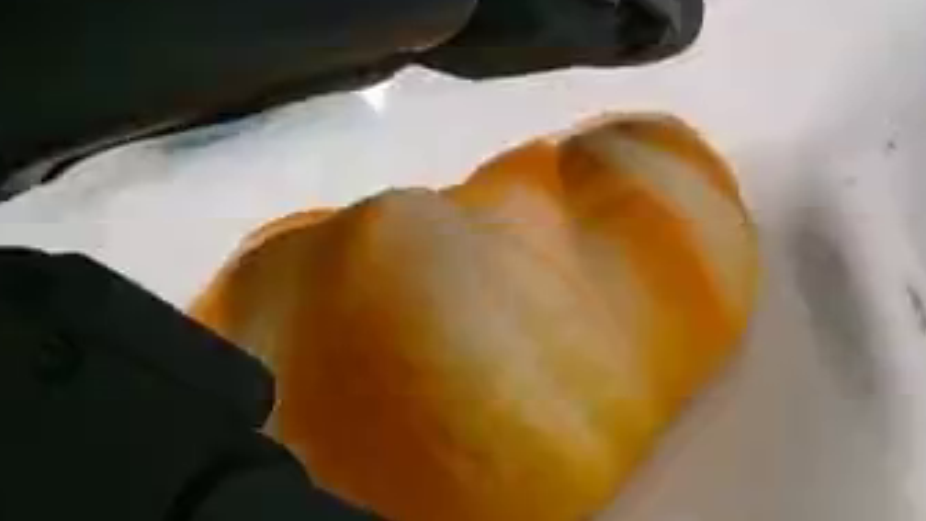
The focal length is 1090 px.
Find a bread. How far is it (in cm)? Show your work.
Position in the image: (497, 354)
Edge pixels: (428, 189), (626, 484)
Span in the image = sqrt((626 - 428)^2 + (484 - 189)^2) = 355 px
Physical span ≈ 5.2 cm
Depth = focal length * physical span / span in the image = 1090 * 5.2 / 355 = 16.0 cm
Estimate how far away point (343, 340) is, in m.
0.146
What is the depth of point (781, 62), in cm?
24.7
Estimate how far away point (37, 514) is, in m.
0.083
